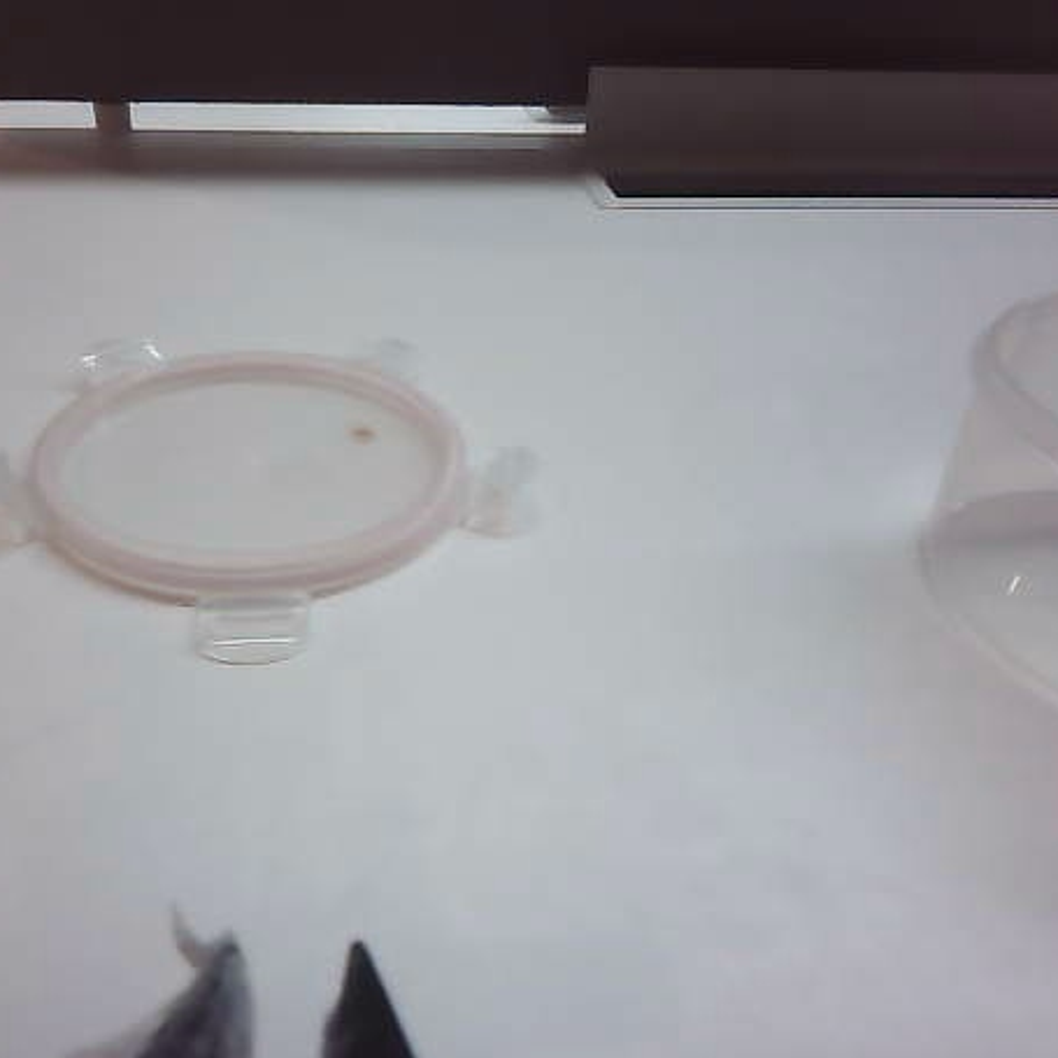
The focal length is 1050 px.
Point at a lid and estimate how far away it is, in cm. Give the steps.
Position in the image: (198, 477)
Endpoints: (31, 483), (463, 466)
Size in pixels = √((463 − 31)² + (483 − 466)²) = 432 px
Actual size ≈ 15.3 cm
Depth = focal length × actual size ÷ size in pixels = 1050 × 15.3 ÷ 432 = 37.2 cm
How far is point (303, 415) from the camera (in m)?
0.421
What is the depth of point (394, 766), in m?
0.277
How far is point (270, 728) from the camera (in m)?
0.285
